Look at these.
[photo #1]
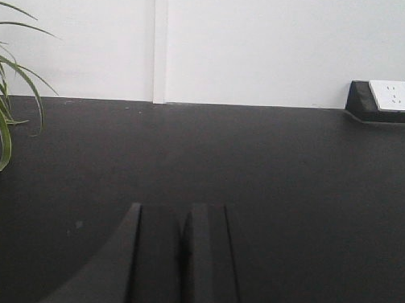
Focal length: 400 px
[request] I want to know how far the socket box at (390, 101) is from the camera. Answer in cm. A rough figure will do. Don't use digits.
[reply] Eighty-six centimetres
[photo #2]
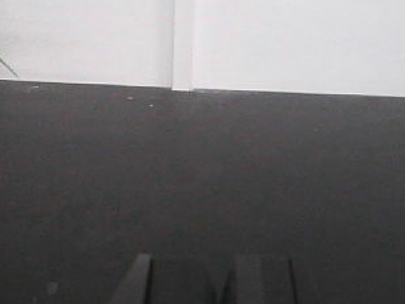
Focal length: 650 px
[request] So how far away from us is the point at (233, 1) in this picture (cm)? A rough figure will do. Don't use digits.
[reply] Eighty-six centimetres
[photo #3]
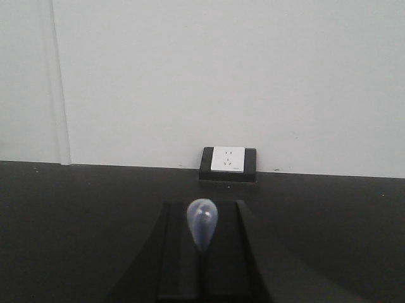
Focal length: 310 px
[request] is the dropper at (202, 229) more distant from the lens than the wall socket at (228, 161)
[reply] No
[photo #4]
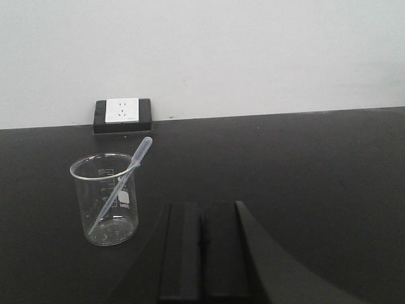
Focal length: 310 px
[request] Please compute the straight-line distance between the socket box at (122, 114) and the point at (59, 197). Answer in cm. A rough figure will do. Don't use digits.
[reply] Thirty-six centimetres
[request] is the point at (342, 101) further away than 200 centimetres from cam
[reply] No
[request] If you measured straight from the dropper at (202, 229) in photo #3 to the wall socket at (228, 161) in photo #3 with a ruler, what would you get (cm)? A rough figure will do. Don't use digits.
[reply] Seventy-three centimetres
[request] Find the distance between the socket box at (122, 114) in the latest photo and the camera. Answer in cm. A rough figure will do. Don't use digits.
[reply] Eighty-four centimetres
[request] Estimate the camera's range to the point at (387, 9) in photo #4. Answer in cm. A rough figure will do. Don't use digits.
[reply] Eighty-eight centimetres
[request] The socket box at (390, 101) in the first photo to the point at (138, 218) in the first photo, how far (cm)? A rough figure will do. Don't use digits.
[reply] Eighty-seven centimetres
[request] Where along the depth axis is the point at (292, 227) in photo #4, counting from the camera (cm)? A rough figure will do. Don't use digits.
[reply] Forty-two centimetres
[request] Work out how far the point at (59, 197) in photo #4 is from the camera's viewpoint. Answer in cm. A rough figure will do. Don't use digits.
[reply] Fifty-one centimetres
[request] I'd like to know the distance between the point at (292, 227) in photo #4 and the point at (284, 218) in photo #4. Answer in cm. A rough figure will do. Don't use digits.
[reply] Two centimetres
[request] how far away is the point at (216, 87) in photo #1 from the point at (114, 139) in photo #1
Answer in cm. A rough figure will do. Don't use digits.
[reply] Thirty-one centimetres
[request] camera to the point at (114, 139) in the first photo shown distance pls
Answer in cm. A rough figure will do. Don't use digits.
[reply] Sixty-six centimetres
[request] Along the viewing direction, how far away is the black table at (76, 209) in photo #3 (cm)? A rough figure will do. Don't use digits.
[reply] Sixty-six centimetres
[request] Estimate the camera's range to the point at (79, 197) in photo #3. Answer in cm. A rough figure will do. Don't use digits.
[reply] Seventy-two centimetres
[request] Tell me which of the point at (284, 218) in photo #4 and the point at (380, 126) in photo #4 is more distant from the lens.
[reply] The point at (380, 126) in photo #4
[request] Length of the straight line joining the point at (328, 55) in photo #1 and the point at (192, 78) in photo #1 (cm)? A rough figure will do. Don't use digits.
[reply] Thirty centimetres
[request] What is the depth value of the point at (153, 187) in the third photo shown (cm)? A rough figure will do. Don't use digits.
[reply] Seventy-seven centimetres
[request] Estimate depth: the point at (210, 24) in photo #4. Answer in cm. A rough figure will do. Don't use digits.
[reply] Eighty-five centimetres
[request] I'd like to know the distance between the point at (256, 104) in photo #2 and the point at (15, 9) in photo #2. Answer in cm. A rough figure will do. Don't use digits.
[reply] Thirty-three centimetres
